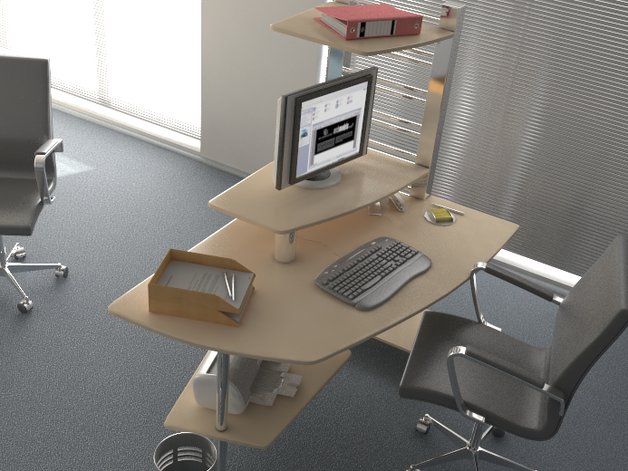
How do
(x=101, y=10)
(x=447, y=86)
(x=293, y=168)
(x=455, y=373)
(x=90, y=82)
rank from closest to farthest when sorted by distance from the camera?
1. (x=455, y=373)
2. (x=293, y=168)
3. (x=447, y=86)
4. (x=101, y=10)
5. (x=90, y=82)

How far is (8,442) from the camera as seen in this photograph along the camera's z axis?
3.09 metres

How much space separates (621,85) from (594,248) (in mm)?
868

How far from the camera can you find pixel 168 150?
17.6 ft

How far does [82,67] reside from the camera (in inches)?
221

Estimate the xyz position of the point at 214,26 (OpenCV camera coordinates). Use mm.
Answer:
(-583, -1221, 4793)

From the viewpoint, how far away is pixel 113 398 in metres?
3.34

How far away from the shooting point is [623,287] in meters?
2.47

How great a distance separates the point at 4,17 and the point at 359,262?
399 centimetres

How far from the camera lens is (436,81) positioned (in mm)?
3257

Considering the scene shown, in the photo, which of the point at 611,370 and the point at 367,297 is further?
the point at 611,370

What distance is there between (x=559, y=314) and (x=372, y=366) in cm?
104

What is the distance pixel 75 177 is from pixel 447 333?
283cm

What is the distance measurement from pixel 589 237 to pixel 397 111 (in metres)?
1.23

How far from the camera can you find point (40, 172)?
11.4 ft

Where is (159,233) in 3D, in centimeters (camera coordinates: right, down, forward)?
(-86, -1, 448)

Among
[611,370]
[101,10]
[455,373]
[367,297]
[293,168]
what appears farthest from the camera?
[101,10]

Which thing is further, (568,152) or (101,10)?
(101,10)

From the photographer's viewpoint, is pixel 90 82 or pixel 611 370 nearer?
pixel 611 370

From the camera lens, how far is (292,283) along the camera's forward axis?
2.89 m

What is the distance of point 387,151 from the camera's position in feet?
15.1

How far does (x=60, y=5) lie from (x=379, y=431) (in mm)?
3742

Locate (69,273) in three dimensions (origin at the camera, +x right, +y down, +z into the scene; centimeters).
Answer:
(-124, 20, 408)
